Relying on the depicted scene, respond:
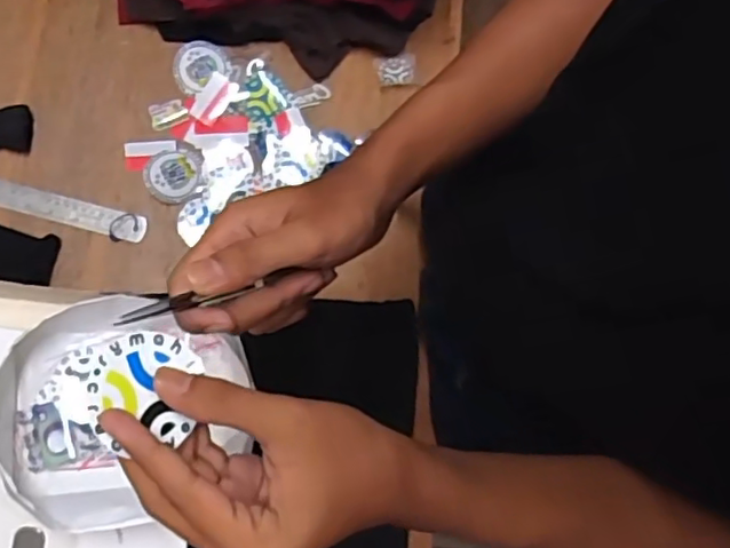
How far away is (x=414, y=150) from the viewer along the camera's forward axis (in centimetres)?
40.5

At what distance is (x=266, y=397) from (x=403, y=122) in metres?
0.18

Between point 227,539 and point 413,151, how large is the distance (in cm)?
22.7

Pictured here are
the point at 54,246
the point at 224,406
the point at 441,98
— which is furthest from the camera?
the point at 54,246

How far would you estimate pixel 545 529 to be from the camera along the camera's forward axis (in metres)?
0.37

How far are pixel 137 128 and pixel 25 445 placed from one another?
1.176 feet

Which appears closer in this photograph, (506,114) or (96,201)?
(506,114)

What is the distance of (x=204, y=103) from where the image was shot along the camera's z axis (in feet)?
2.45

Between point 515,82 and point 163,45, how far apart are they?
1.547ft

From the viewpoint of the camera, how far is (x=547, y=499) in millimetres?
381

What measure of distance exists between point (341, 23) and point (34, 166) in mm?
370

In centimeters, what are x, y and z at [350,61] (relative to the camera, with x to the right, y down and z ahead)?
(-1.7, -24.1, 77.4)

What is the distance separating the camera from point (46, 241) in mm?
711

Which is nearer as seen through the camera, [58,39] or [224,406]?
[224,406]

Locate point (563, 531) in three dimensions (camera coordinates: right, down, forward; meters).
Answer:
(0.096, 0.125, 0.369)

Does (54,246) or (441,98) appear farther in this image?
(54,246)

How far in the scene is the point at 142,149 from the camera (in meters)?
0.74

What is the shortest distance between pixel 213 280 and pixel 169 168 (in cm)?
44.1

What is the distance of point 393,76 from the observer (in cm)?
78.2

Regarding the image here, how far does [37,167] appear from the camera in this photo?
727 mm

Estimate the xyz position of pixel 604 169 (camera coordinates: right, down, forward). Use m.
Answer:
(0.214, -0.096, 0.649)

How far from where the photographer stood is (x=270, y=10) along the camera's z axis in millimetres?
735

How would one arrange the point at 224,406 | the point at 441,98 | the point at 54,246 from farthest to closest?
the point at 54,246 > the point at 441,98 > the point at 224,406
